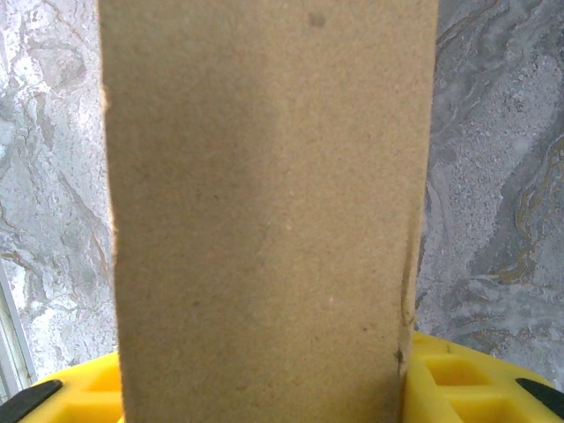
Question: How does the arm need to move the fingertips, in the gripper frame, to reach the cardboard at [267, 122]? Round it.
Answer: 0 cm left, 6 cm up and 1 cm back

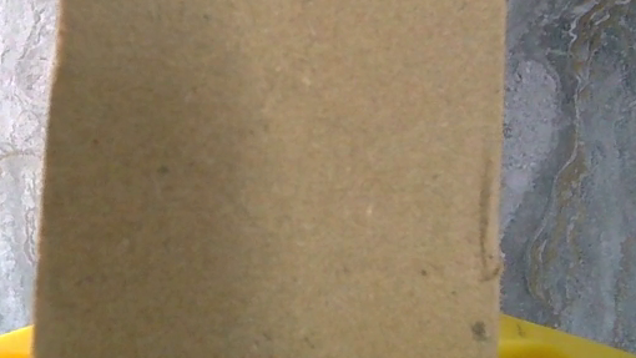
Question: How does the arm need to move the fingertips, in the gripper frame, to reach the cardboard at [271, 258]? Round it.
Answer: 0 cm left, 4 cm up and 3 cm back

